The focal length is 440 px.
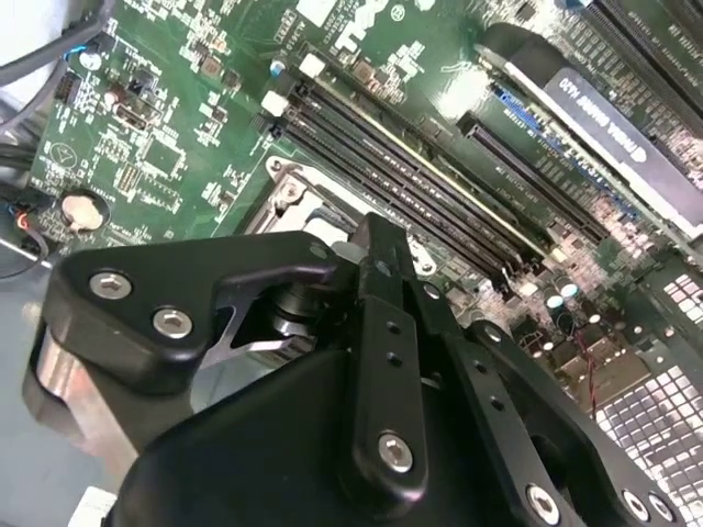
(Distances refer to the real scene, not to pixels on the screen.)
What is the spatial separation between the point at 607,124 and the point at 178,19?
0.164 meters

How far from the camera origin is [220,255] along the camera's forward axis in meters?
0.092

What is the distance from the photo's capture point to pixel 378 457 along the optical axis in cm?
6.1

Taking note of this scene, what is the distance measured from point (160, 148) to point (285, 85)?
74 mm

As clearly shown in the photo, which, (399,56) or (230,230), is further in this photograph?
(230,230)

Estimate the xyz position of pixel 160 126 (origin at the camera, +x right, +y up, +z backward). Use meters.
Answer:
(-0.088, 0.062, -0.200)

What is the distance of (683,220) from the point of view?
13.6cm

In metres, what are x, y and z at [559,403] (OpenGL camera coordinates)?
(0.048, -0.032, -0.098)

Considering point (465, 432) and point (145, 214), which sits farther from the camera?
point (145, 214)

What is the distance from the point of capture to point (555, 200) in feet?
0.658

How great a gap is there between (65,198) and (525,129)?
22.4cm

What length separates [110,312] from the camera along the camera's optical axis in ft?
0.218

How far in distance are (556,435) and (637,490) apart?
0.65 inches

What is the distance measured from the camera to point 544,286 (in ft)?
0.784

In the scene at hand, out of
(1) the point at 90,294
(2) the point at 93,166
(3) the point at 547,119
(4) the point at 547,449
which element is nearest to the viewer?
(1) the point at 90,294

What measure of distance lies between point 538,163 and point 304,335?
149mm

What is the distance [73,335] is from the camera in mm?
67

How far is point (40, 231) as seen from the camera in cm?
22.1

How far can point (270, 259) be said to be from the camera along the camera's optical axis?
0.099m

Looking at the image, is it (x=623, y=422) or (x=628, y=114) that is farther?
(x=623, y=422)

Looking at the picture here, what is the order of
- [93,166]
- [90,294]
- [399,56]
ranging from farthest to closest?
1. [93,166]
2. [399,56]
3. [90,294]

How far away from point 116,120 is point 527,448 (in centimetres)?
21.1

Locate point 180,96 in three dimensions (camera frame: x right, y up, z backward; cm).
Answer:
(-7.5, 7.4, -19.2)
